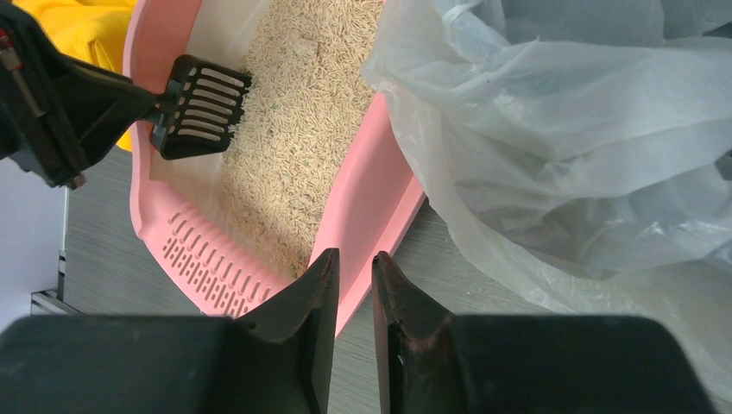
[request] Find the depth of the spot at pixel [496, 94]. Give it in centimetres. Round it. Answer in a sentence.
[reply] The spot at pixel [496, 94] lies at roughly 7 cm from the camera.
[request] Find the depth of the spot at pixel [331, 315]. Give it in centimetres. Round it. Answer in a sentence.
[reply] The spot at pixel [331, 315] lies at roughly 11 cm from the camera.
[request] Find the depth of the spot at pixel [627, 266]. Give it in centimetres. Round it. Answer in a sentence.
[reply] The spot at pixel [627, 266] lies at roughly 7 cm from the camera.
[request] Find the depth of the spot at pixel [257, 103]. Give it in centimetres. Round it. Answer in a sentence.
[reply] The spot at pixel [257, 103] lies at roughly 40 cm from the camera.
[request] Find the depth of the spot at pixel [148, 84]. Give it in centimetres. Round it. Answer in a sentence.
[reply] The spot at pixel [148, 84] lies at roughly 33 cm from the camera.
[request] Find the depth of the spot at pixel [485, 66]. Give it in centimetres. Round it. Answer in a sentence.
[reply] The spot at pixel [485, 66] lies at roughly 7 cm from the camera.
